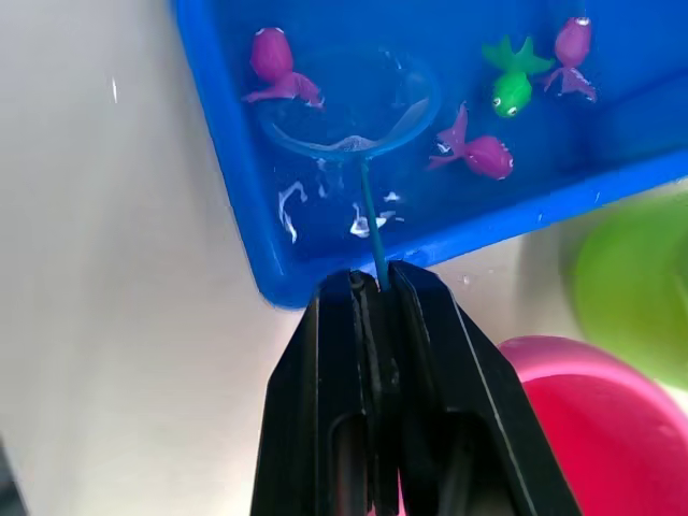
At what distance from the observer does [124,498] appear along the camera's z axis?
205 mm

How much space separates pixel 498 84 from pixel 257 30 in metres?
0.12

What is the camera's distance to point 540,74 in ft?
0.71

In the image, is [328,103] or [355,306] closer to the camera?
[355,306]

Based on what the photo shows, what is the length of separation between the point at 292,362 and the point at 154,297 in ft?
0.56

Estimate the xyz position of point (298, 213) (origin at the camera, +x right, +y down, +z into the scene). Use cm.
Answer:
(-2.1, -1.9, 19.0)

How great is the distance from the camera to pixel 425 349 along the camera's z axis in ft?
0.21

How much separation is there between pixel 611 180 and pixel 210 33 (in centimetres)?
17.4

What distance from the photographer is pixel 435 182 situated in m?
0.20

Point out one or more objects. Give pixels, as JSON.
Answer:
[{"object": "small round net", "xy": [349, 108]}]

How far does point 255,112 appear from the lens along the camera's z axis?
0.616ft

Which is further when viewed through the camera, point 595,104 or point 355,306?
point 595,104

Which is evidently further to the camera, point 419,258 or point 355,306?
point 419,258

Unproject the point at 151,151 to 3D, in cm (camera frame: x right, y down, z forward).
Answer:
(-9.8, -5.3, 21.2)

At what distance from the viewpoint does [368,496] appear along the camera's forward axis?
2.37 inches

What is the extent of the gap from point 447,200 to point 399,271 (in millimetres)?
127

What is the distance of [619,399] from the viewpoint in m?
0.16

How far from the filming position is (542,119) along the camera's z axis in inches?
8.47
